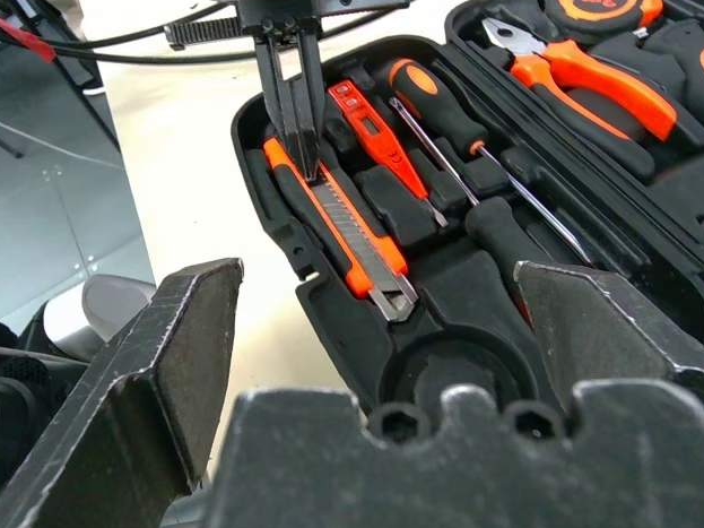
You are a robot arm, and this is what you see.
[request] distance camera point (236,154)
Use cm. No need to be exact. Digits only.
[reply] 24
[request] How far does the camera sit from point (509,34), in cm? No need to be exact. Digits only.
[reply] 28
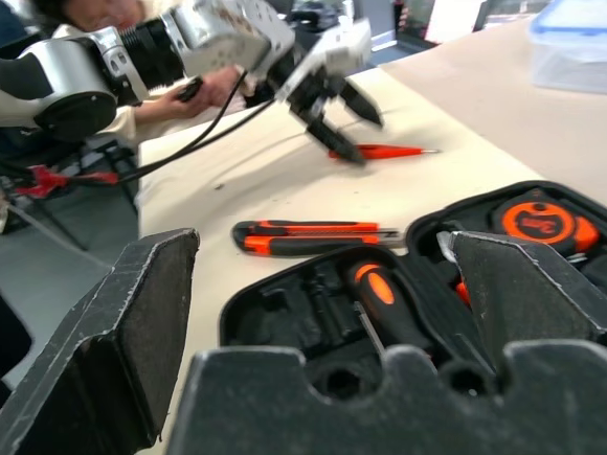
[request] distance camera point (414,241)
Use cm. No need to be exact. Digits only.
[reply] 32
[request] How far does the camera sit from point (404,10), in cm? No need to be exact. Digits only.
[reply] 105
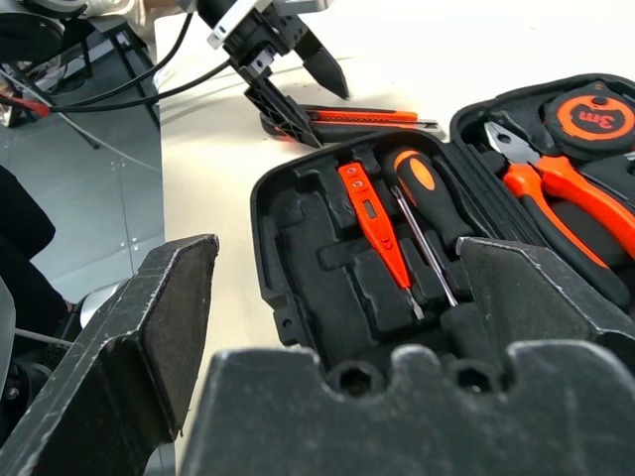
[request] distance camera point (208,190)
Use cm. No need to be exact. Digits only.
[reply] 32
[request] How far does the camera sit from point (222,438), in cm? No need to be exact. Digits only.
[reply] 4
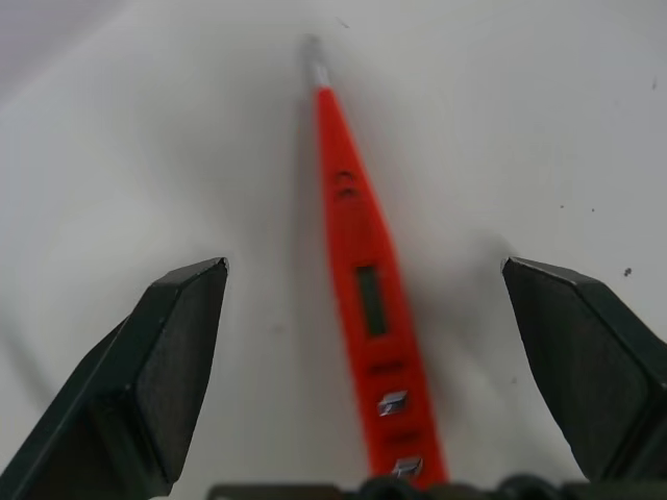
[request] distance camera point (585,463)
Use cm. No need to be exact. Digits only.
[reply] 7
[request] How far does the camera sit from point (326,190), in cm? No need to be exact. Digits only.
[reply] 10
